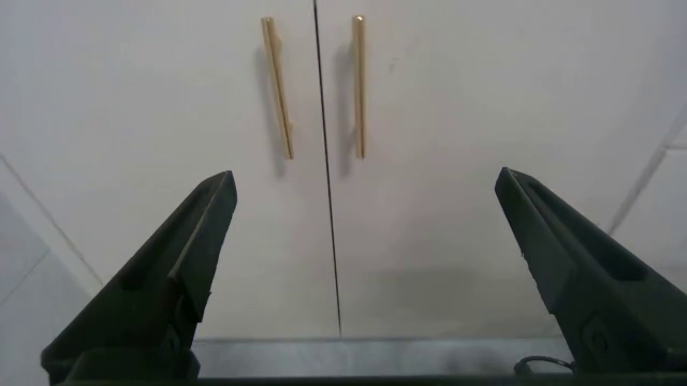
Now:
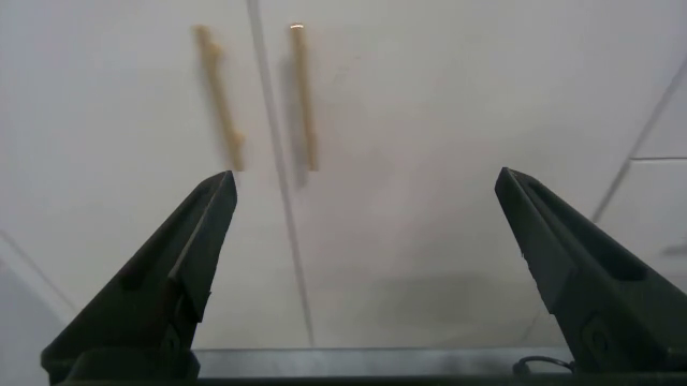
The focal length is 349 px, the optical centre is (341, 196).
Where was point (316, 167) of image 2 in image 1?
[364, 156]
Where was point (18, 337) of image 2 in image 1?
[61, 328]
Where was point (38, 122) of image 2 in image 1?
[98, 116]
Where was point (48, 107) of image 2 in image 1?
[110, 101]
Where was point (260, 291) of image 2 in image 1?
[294, 280]
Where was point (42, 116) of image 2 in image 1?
[103, 109]
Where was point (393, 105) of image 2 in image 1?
[440, 94]
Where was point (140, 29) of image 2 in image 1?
[208, 23]
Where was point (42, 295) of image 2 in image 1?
[80, 288]
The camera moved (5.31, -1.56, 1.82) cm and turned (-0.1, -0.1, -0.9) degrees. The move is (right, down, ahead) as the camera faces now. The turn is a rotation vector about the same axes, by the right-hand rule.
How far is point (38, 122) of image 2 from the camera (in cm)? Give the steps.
Same point in image 1: (98, 116)
Lens distortion: small
With the camera's turn undone = (98, 116) rotated by (0.1, 0.1, 0.9) degrees = (100, 112)
Disparity in x = 100 - 38 = 62 px
Pixels from centre = 100 - 341 = -241 px
Depth = (focal length * move right - pixels from centre * move ahead) / disparity = (349 * 5.31 - (-241) * 1.82) / 62 = (1853.19 - (-438.62)) / 62 = 2291.81 / 62 = 37.0 cm
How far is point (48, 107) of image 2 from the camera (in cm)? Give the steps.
Same point in image 1: (110, 101)
Lens distortion: small
With the camera's turn undone = (110, 101) rotated by (0.1, 0.1, 0.9) degrees = (112, 97)
Disparity in x = 112 - 48 = 64 px
Pixels from centre = 112 - 341 = -229 px
Depth = (focal length * move right - pixels from centre * move ahead) / disparity = (349 * 5.31 - (-229) * 1.82) / 64 = (1853.19 - (-416.78)) / 64 = 2269.97 / 64 = 35.5 cm
